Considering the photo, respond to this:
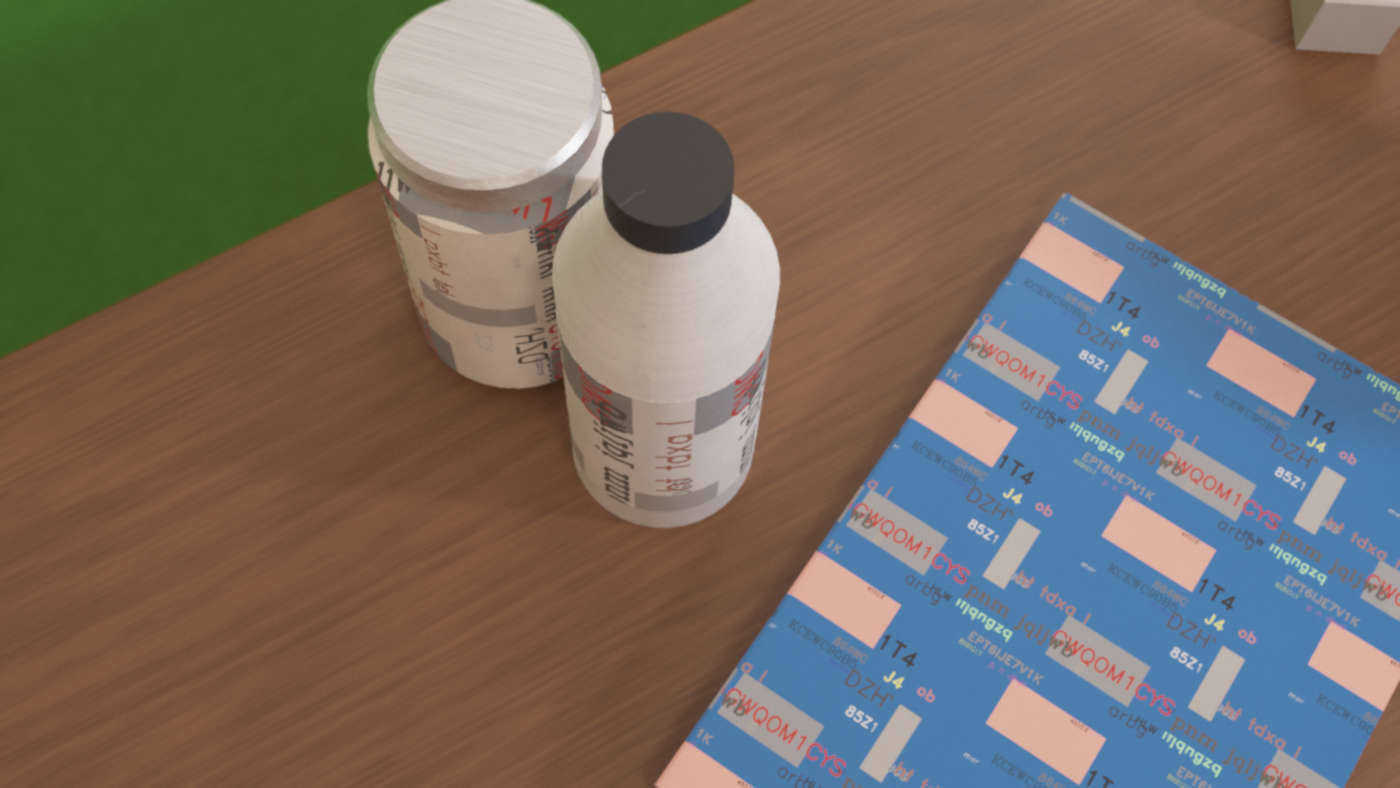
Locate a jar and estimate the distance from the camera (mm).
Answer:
(487, 174), 410 mm

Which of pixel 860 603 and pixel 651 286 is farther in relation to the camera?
pixel 860 603

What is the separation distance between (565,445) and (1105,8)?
0.26m

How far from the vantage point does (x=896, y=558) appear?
1.573 feet

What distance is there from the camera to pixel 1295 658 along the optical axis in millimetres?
471

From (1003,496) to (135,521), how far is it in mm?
265

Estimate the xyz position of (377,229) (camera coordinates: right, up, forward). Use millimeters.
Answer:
(-108, 55, 545)

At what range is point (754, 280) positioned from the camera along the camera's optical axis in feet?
1.31

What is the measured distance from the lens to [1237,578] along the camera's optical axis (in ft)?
1.57

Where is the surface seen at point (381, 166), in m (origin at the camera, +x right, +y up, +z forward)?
(-0.084, 0.060, 0.432)

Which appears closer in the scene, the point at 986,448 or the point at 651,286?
the point at 651,286

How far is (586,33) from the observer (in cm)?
114.2

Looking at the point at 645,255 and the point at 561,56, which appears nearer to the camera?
the point at 645,255

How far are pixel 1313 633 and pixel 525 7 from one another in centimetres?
28.5

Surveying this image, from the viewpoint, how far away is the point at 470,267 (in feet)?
1.46

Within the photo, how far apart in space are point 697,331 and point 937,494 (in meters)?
0.13

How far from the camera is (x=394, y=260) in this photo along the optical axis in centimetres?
54.1

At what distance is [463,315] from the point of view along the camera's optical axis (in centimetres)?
47.4
